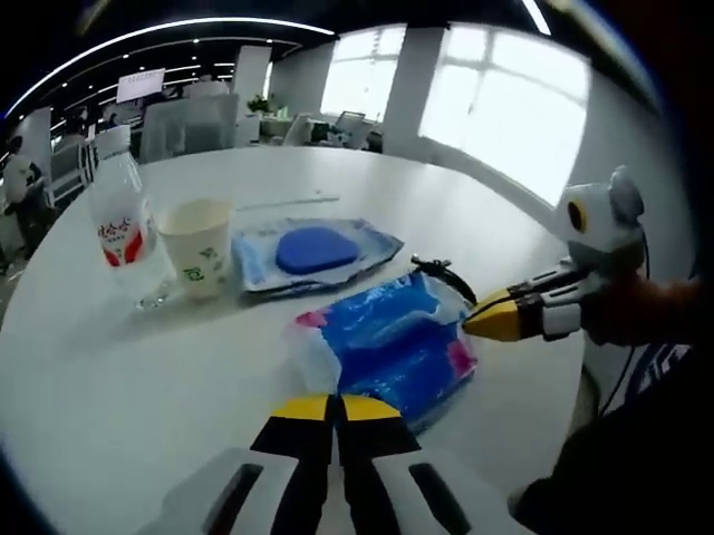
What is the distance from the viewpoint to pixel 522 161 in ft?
5.00

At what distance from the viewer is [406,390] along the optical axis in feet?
0.40

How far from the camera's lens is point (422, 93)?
6.755 ft

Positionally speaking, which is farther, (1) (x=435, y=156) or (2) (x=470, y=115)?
(1) (x=435, y=156)

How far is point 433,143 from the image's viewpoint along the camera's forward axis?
224.6 centimetres

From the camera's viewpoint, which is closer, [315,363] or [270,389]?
[315,363]

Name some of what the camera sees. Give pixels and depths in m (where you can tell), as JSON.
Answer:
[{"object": "white table", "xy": [134, 368]}, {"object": "blue plastic tissue pack", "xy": [385, 346], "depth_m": 0.133}, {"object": "water bottle", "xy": [121, 230]}, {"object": "flat wet-wipe packet", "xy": [312, 252], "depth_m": 0.275}]

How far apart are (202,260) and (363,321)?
14.9 centimetres

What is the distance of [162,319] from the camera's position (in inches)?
7.22

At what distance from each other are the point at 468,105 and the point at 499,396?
2.78m

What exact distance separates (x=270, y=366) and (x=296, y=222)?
201 millimetres

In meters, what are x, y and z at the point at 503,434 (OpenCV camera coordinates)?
(0.147, 0.143, 0.148)

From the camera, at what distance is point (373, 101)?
2.72 meters

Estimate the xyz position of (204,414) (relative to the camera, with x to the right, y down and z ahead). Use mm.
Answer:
(-108, 101, 134)

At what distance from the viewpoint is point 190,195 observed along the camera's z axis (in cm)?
38.6

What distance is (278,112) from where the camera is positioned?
2.47 meters

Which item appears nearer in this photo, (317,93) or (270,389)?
(270,389)

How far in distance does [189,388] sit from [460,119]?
9.484 ft
